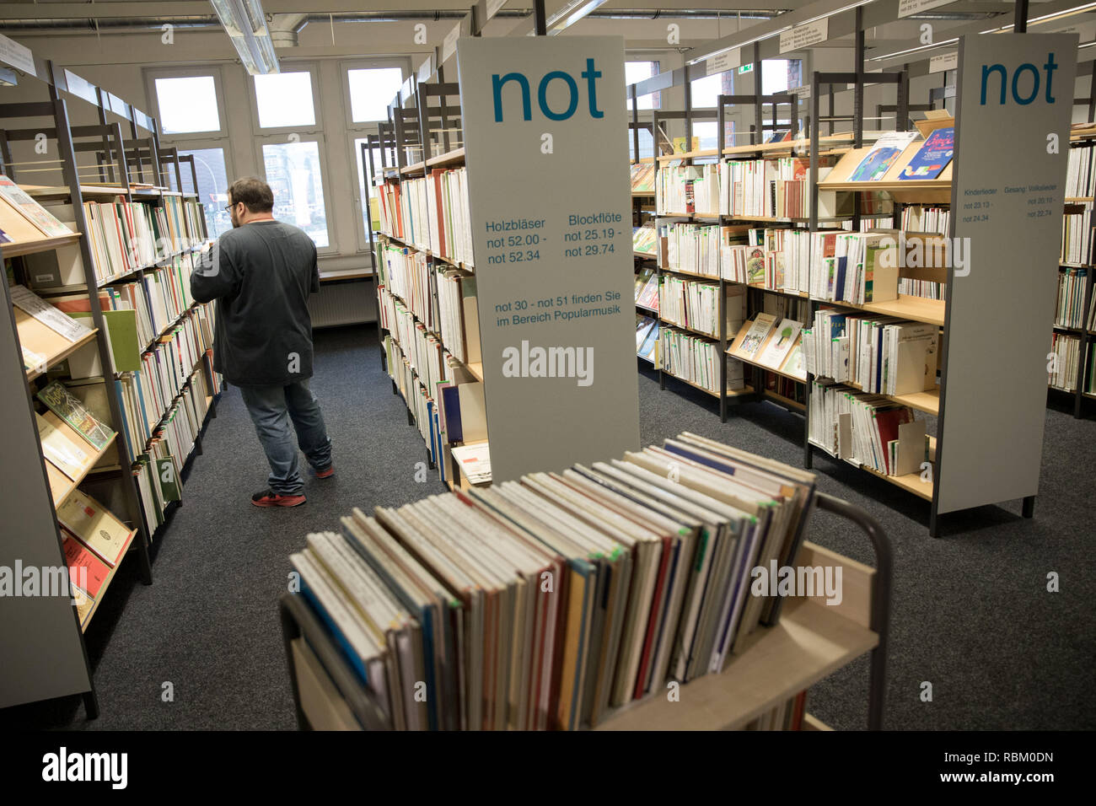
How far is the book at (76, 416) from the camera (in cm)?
302.9
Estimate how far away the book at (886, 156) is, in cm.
368.0
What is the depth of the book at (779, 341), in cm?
468.4
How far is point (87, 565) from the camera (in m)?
2.801
